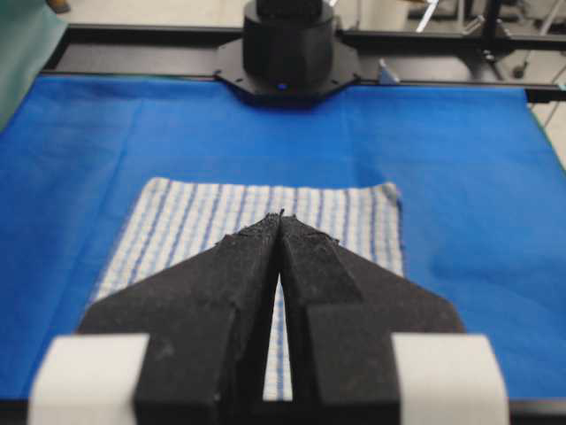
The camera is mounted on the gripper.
**Question:** Next: the spot at (92, 171) or the spot at (543, 372), which is closer to the camera?
**Answer:** The spot at (543, 372).

**Question:** At what distance from the camera does the spot at (133, 84) appear?
**Answer:** 666 mm.

**Question:** Which is closer to where the photo was taken from, the spot at (563, 377) or the spot at (110, 220)?
**Answer:** The spot at (563, 377).

**Question:** The spot at (17, 357) is how far from the camera?
**Answer:** 90 mm.

**Question:** Estimate depth: the spot at (550, 333).
**Answer:** 88 mm.

**Question:** Measure the straight-line distance from the spot at (133, 84) to the spot at (563, 377).
**Answer:** 639 mm.

**Question:** Estimate the real-world distance between the spot at (110, 220) and the spot at (17, 357).
**Answer:** 427 mm.

**Question:** How far from the spot at (550, 333) is the spot at (92, 171)?
**Answer:** 515 mm.

